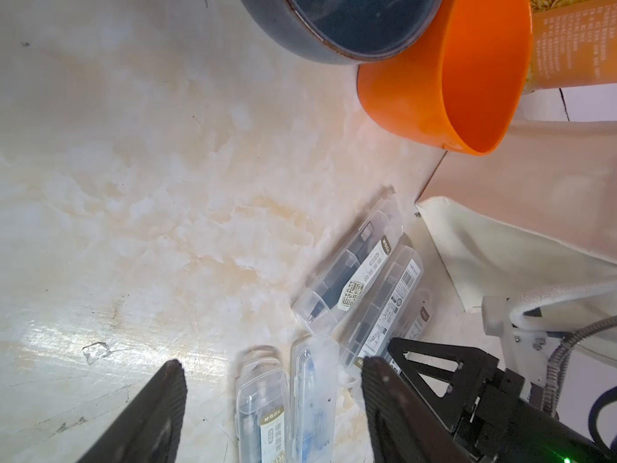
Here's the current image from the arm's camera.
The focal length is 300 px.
Where does the orange cup sit relative to the end effector, in its frame, along all three axes (centimetres)?
Answer: right: 10; up: 6; forward: 12
Please state the horizontal and vertical adjustment that aligns the gripper's axis with the dark blue bowl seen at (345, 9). [centimetres]
Answer: right: 5; up: 11
How far in front of the end effector tip, along its axis, is the canvas bag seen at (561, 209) (centimetres)? Digits only.
Answer: 14
